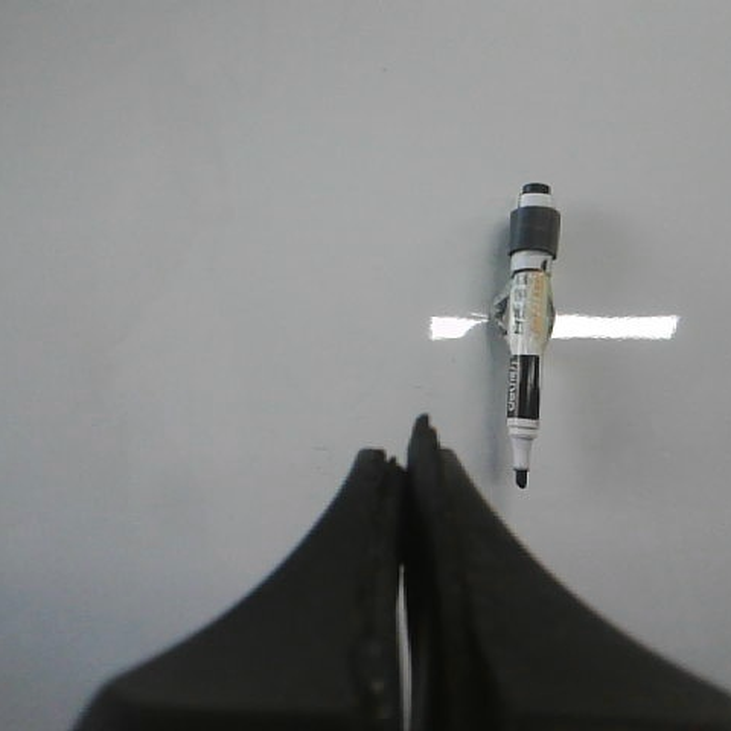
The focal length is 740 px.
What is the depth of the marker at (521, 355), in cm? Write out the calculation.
Actual size ≈ 13.3 cm
Edge pixels: (514, 470), (532, 183)
Size in pixels = √((532 - 514)² + (470 - 183)²) = 288 px
Depth = focal length × actual size / size in pixels = 740 × 13.3 / 288 = 34.2 cm
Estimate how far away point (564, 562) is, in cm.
35.4
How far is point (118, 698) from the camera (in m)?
0.053
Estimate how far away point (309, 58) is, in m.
0.373
